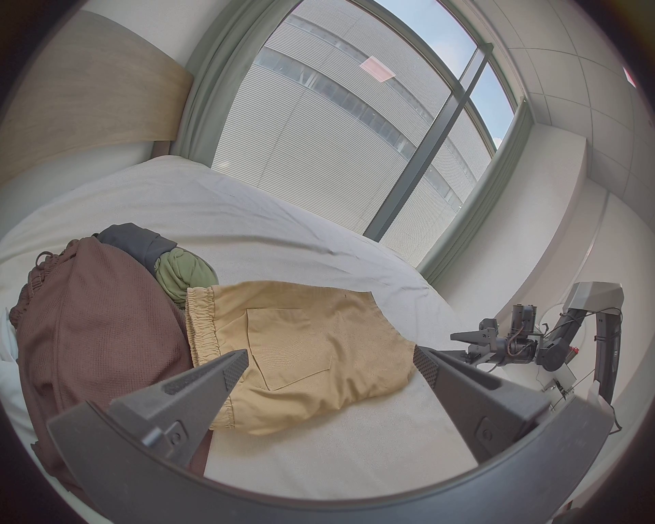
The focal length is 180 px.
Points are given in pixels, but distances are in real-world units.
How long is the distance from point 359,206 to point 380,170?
339 mm

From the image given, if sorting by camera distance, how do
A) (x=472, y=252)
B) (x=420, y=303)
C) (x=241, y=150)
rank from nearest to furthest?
(x=420, y=303), (x=241, y=150), (x=472, y=252)

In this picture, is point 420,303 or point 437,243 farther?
point 437,243

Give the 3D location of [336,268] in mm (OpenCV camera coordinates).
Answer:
(31, 20, 621)

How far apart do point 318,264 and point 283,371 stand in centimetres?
39.4

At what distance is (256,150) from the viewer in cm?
95.7

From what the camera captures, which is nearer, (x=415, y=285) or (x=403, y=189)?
(x=415, y=285)

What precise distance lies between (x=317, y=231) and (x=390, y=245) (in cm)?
97.1

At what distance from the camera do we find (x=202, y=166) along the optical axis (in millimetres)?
793

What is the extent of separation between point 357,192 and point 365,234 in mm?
386

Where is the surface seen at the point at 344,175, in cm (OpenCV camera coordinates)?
(12.5, -64.4, 122.4)

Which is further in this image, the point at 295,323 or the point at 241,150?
the point at 241,150

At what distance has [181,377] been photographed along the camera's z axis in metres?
0.045

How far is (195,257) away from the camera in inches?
10.76

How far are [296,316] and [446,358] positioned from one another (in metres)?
0.273

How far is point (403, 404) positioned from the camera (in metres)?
0.276

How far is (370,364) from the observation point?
30.0cm

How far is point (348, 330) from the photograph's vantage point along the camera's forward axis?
367 mm

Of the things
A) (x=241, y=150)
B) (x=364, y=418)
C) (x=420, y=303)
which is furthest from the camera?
(x=241, y=150)

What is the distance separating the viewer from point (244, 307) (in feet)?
0.757

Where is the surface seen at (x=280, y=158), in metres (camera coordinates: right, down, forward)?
(-0.311, -0.681, 1.033)

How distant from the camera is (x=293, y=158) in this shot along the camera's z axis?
1056 millimetres

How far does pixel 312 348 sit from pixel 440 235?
188.7 centimetres
